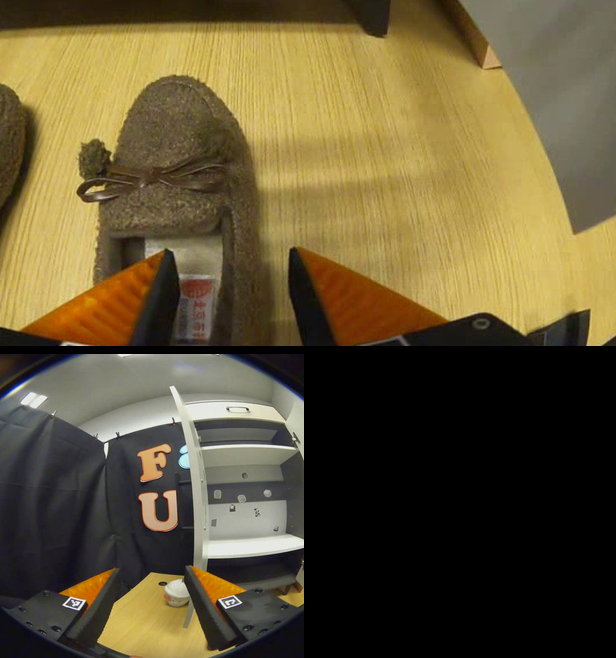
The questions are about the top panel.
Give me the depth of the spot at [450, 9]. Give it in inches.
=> 16.0
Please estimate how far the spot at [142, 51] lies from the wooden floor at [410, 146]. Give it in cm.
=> 28.2
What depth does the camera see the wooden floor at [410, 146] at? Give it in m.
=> 0.315
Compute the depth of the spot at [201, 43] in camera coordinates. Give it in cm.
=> 34.3
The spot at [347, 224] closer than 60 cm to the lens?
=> Yes.
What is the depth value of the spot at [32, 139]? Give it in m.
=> 0.273
